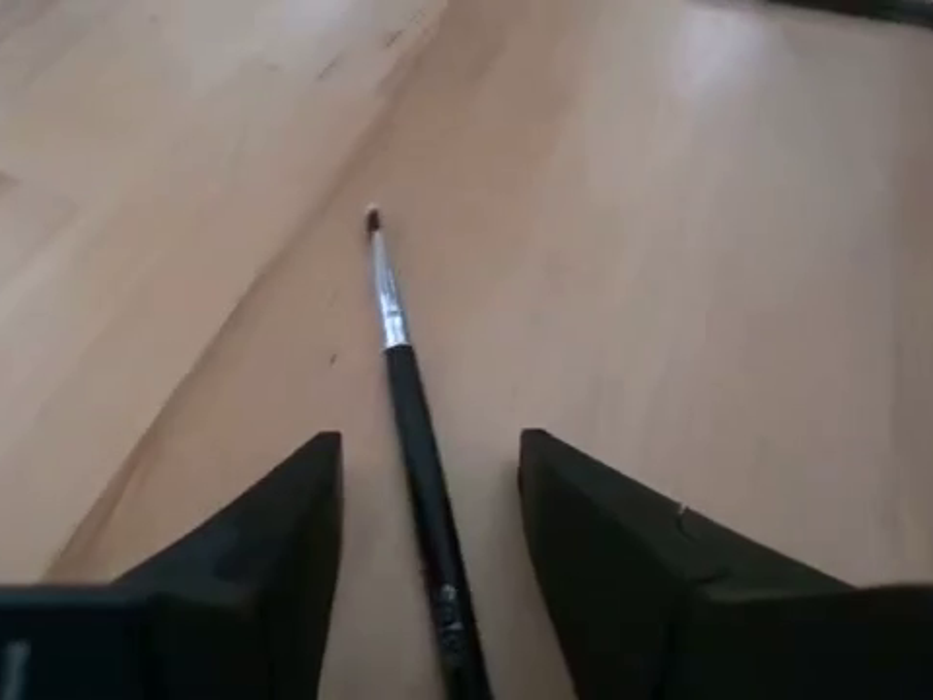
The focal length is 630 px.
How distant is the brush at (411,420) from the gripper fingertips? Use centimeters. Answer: 0.9
